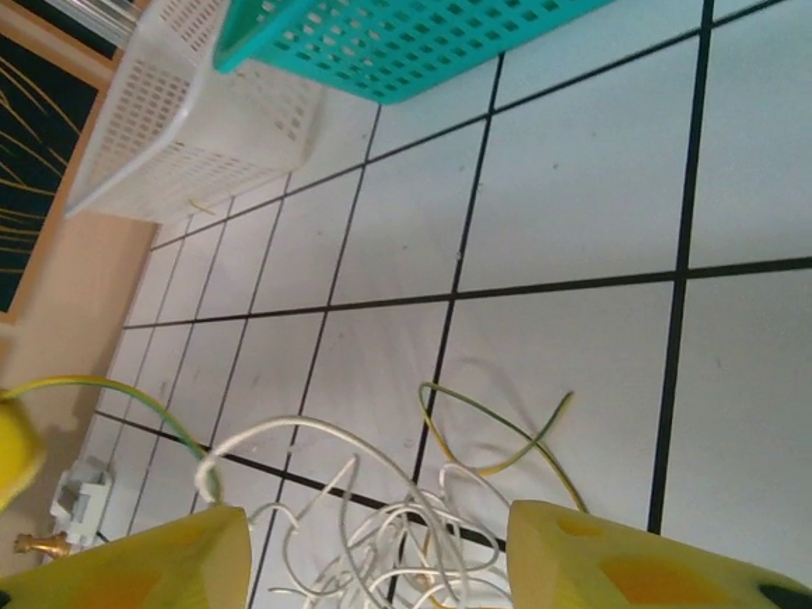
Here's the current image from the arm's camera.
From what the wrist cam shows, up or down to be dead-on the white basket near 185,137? Up
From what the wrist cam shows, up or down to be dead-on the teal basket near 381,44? Up
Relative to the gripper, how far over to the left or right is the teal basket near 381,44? Right 0.6 centimeters
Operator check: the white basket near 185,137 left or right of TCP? Left
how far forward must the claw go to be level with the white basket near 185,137 30.1 centimeters
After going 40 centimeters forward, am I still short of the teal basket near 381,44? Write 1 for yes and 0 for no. 0
